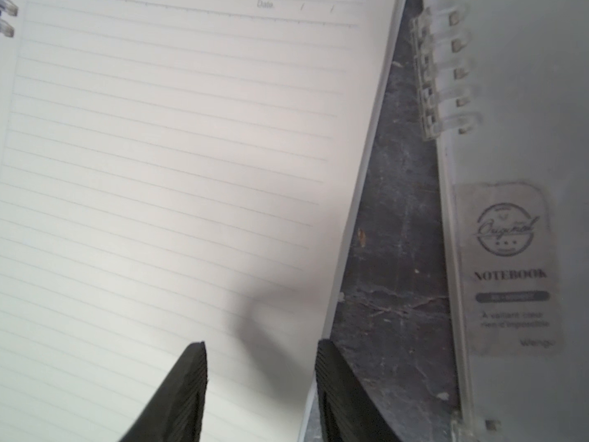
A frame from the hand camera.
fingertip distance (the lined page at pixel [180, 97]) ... 10.8 centimeters
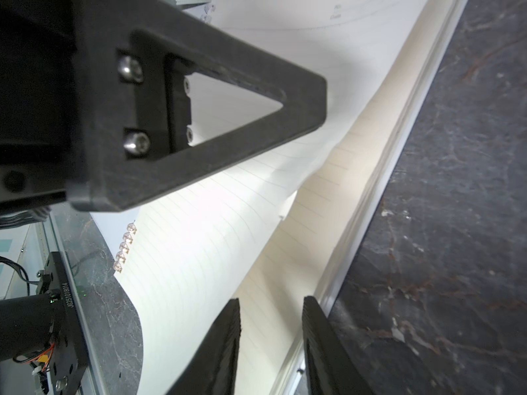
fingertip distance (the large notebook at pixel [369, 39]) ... 13.3 centimeters
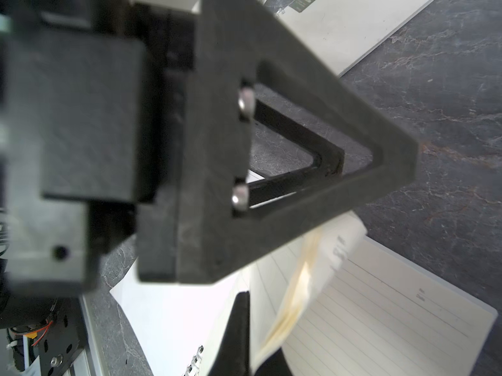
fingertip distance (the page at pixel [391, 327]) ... 12.8 centimeters
